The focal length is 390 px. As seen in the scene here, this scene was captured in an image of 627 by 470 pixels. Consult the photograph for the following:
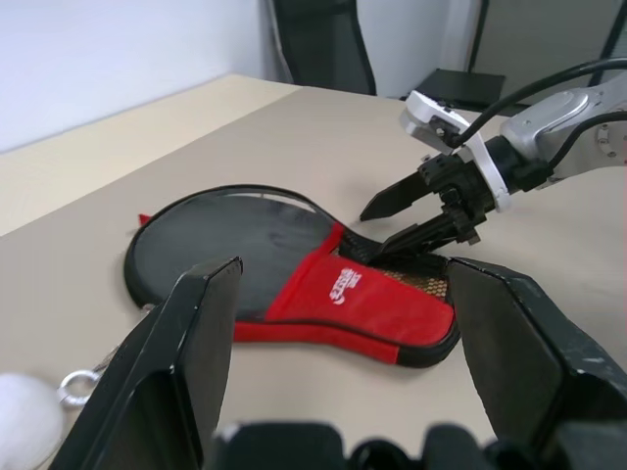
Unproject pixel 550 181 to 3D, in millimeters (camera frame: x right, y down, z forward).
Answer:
(186, -44, 300)

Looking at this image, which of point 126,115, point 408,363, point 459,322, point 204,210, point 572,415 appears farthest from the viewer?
point 126,115

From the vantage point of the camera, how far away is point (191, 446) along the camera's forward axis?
0.211 ft

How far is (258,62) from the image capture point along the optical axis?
936 millimetres

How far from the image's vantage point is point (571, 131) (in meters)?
0.272

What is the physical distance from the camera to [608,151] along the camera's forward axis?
10.56 inches

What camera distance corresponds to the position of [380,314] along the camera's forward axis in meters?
0.272

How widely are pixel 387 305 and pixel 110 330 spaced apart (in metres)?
0.206

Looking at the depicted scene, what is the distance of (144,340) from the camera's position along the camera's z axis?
64 millimetres

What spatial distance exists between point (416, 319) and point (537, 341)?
210 mm

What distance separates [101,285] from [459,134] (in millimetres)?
312

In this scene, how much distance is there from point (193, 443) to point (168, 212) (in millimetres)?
337

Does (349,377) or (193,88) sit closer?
(349,377)

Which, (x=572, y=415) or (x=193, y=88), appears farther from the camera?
(x=193, y=88)

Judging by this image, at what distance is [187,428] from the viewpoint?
2.48 inches

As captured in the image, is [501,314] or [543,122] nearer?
[501,314]

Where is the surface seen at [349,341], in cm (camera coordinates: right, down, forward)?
(2.5, 7.1, 26.5)

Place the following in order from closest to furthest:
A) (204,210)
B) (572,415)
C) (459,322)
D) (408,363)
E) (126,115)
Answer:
(572,415)
(459,322)
(408,363)
(204,210)
(126,115)

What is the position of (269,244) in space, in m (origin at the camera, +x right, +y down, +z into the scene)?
(-0.039, 0.006, 0.346)

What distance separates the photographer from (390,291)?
0.286 metres

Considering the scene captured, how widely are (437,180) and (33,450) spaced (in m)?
0.299

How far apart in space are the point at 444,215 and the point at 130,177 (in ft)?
1.252

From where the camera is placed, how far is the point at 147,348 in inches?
2.45
